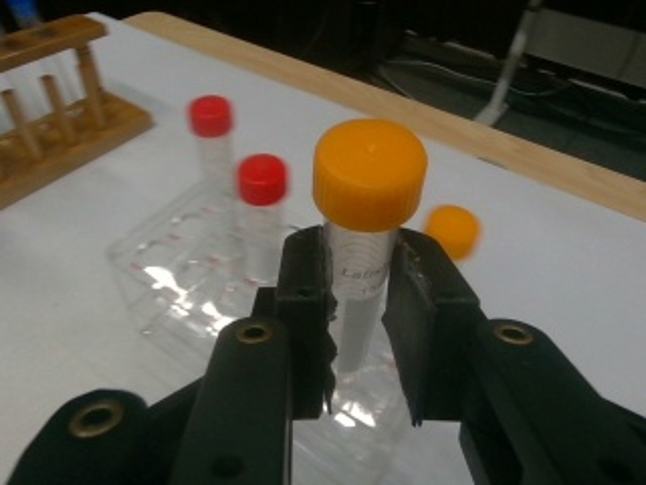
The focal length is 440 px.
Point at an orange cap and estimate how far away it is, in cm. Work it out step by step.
Pixel: (370, 152)
Endpoints: (313, 175), (424, 175)
Size in the image = 424 - 313 = 111 px
True size ≈ 1.7 cm
Distance = focal length × true size / size in the image = 440 × 1.7 / 111 = 6.7 cm
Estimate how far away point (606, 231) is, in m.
0.344
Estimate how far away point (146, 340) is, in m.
0.257
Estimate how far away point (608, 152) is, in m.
1.567
